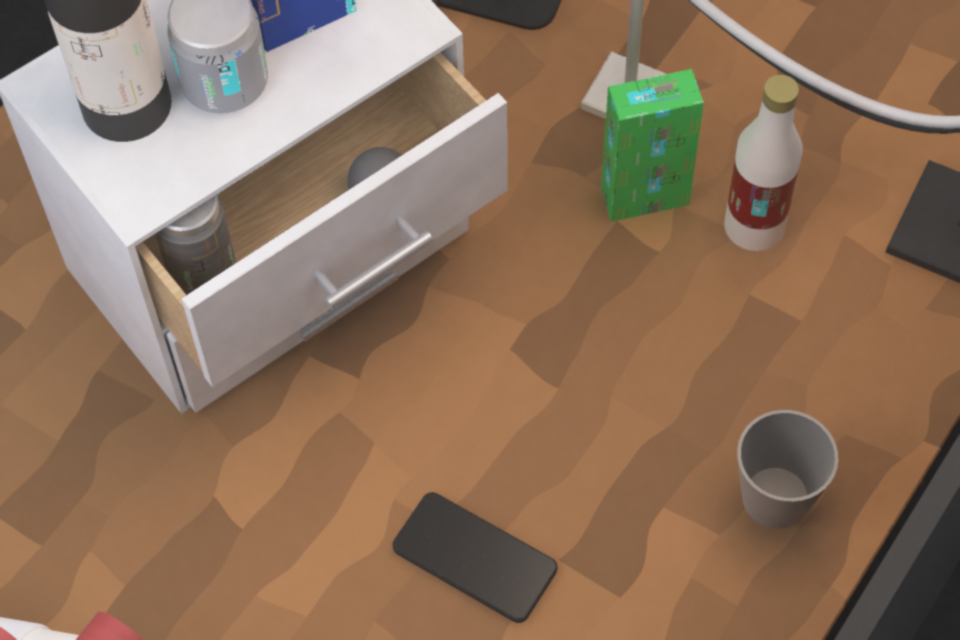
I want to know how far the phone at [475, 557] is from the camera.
Looking through the camera, the phone at [475, 557] is about 1.84 m away.
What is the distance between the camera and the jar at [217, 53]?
The distance from the camera to the jar at [217, 53] is 1.64 m.
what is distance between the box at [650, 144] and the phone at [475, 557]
The estimated distance from the phone at [475, 557] to the box at [650, 144] is 0.42 m.
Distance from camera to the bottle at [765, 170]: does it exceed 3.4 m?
no
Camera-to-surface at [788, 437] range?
The depth of the surface at [788, 437] is 1.84 m.
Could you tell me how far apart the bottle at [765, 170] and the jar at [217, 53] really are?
The 3D distance between the bottle at [765, 170] and the jar at [217, 53] comes to 0.53 m.
